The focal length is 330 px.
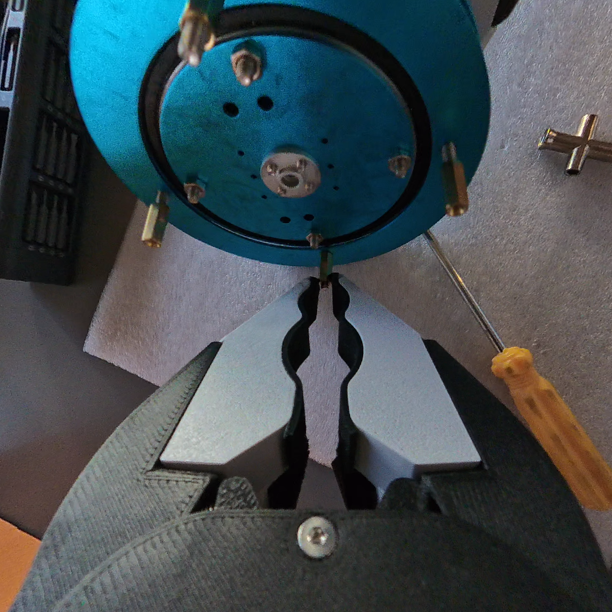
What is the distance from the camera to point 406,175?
0.10 m

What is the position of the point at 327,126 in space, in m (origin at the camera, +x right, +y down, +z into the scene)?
(0.007, -0.049, 0.090)

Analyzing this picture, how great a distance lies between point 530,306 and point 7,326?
0.29 metres

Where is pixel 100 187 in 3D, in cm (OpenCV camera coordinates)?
(-11.9, -7.0, 20.2)

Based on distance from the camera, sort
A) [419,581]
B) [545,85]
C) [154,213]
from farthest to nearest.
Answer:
1. [545,85]
2. [154,213]
3. [419,581]

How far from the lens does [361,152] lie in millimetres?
96

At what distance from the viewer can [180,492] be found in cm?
6.1

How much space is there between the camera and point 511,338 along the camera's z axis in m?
0.15

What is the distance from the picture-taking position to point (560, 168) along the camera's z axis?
0.14 m

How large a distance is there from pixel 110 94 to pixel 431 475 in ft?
0.39

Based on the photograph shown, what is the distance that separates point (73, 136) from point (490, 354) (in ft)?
0.82

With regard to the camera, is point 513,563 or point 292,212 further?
point 292,212

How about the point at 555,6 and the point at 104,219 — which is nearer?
the point at 555,6

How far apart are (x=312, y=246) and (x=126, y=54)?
0.08 meters

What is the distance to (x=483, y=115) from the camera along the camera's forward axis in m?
0.09

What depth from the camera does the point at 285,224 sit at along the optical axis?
0.424ft

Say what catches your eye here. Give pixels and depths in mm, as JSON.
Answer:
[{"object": "grey foam mat", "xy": [571, 256], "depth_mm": 141}, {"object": "yellow-handled screwdriver", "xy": [550, 421], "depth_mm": 127}, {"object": "cross-shaped metal wrench", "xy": [597, 148], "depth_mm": 134}, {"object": "blue two-disc round assembly", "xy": [275, 87], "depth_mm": 82}]

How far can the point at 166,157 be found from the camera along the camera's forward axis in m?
0.10
